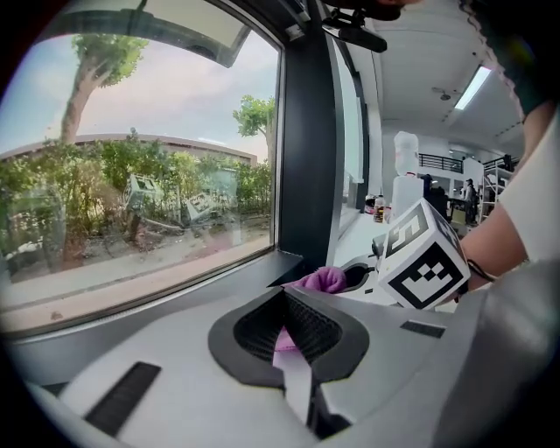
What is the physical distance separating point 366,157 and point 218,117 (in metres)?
1.911

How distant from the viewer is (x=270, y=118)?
248 millimetres

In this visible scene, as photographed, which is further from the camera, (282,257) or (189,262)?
(282,257)

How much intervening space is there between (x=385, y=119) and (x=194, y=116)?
428.9cm

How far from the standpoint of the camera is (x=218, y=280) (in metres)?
0.181

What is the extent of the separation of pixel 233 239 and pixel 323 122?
0.271 meters

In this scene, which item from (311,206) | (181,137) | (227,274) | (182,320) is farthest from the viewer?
(311,206)

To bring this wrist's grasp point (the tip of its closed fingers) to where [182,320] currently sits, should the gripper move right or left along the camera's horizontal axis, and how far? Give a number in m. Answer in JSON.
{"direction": "left", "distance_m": 0.113}

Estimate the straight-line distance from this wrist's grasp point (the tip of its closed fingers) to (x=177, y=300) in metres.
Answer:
0.147

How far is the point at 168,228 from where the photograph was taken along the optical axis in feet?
0.477

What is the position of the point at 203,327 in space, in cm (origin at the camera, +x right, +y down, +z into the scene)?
(-7.8, 10.6, 10.2)

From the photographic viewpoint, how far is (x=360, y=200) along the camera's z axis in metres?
1.578

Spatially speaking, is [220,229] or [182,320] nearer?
[182,320]

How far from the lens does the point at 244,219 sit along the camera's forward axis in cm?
24.6

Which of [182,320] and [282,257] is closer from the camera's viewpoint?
[182,320]

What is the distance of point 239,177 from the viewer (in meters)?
0.222

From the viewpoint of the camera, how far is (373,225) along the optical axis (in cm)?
87.5

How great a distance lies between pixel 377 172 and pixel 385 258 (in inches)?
111.11

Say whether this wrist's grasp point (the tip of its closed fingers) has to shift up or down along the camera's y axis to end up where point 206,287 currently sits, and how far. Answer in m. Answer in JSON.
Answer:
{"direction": "down", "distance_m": 0.038}

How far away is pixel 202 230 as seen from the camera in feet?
0.606

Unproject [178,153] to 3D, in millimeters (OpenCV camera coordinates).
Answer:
(-138, -93, 139)

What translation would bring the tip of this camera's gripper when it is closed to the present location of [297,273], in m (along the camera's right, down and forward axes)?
(0.024, 0.045, 0.138)

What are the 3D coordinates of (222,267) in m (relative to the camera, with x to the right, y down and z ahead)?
(-0.099, 0.076, 0.208)

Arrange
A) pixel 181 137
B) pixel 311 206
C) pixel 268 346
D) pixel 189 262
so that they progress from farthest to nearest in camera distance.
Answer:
1. pixel 311 206
2. pixel 189 262
3. pixel 181 137
4. pixel 268 346

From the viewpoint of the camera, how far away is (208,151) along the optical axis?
0.172 m

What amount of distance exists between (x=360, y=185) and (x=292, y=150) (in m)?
1.692

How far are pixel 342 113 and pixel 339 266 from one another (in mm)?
363
